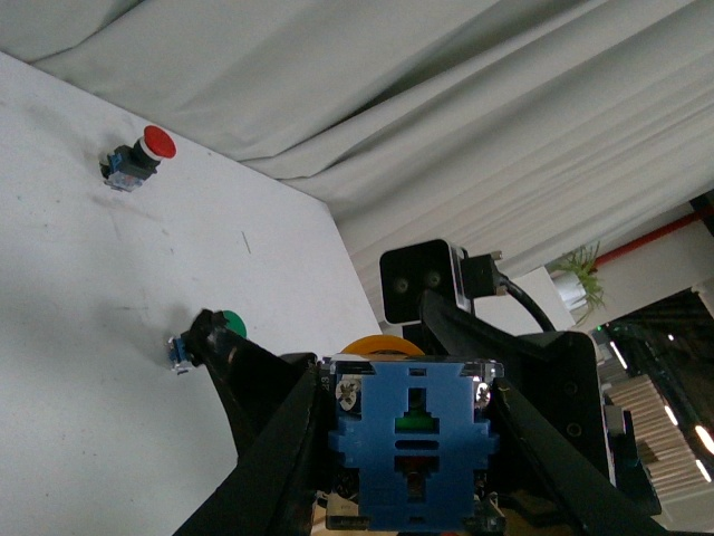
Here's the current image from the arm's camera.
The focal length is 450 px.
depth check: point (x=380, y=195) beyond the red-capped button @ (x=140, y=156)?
yes
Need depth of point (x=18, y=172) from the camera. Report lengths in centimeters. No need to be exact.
38 centimeters
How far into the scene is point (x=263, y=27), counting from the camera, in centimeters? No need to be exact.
49 centimeters
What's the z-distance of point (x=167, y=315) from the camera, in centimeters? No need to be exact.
45 centimeters
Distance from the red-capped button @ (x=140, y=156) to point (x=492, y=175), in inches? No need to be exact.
32 inches
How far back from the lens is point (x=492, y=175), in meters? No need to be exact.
1.05 meters
